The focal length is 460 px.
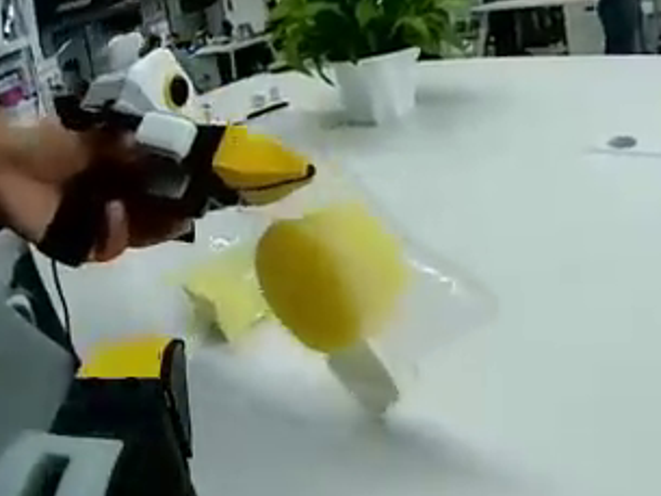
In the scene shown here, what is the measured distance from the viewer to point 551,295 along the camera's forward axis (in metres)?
0.320

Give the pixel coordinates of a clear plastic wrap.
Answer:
[423,304]

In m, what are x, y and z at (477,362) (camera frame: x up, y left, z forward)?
(-0.081, -0.095, 0.294)

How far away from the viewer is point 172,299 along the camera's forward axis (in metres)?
0.473

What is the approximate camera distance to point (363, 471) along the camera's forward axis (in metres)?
0.251

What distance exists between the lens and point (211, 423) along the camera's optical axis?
1.029ft

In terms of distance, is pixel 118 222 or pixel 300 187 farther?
pixel 118 222

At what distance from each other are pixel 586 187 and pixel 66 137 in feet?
1.563

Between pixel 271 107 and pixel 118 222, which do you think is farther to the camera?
pixel 271 107

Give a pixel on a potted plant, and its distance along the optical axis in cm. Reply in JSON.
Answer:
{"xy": [365, 33], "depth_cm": 70.3}

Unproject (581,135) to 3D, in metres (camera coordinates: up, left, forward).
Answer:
(0.147, -0.340, 0.540)

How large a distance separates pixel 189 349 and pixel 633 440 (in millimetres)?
346

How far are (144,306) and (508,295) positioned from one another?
370 millimetres

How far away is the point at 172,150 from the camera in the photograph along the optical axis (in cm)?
23.3

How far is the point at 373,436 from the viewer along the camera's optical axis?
27.0 cm

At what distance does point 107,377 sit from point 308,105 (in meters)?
1.063

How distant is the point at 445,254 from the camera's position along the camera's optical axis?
0.411 m

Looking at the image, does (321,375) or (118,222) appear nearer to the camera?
(118,222)

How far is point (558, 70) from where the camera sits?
0.848m
